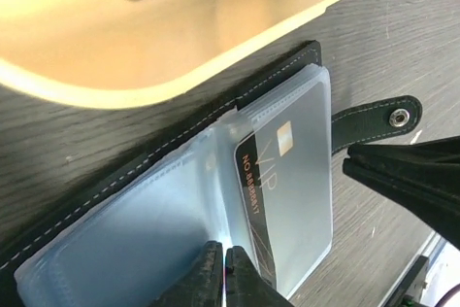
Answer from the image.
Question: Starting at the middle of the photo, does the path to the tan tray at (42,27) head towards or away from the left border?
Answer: Towards.

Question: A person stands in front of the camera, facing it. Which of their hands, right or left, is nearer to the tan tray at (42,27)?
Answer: Right.

